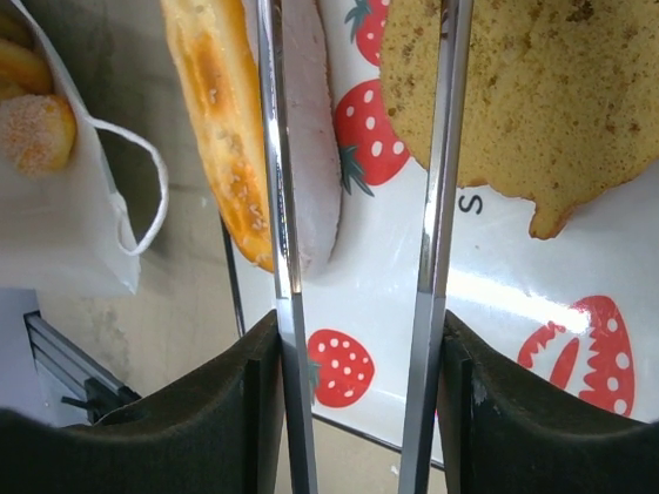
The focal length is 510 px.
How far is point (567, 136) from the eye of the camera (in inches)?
5.98

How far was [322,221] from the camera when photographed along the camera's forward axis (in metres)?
0.245

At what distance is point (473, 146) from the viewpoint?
0.176 m

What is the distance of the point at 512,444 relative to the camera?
0.065 m

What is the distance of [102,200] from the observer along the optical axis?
0.404 metres

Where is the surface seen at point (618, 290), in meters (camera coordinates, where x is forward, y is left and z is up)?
(0.173, -0.104, -0.016)

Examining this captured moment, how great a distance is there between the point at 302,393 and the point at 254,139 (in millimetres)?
140

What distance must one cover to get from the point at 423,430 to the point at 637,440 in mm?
81

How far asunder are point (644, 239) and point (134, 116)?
1.155 feet

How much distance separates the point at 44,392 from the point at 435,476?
689 mm

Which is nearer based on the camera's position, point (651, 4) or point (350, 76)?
point (651, 4)

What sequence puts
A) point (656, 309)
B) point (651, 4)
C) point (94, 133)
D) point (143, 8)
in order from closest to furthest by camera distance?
point (651, 4)
point (656, 309)
point (143, 8)
point (94, 133)

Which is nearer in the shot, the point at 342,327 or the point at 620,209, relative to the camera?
the point at 620,209

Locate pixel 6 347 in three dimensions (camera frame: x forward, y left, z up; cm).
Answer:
(71.6, 44.0, -13.9)

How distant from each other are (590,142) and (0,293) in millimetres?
752

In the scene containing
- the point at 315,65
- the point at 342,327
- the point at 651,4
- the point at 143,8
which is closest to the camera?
the point at 651,4

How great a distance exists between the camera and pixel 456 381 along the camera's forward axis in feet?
0.340

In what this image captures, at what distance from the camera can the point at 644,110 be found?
13.6cm

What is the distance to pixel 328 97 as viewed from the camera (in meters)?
0.241

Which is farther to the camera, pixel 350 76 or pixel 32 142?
pixel 32 142

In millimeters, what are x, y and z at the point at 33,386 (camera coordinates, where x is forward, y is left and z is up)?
(754, 428, -203)

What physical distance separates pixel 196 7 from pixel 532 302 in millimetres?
192

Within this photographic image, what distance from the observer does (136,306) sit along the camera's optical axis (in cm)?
47.4
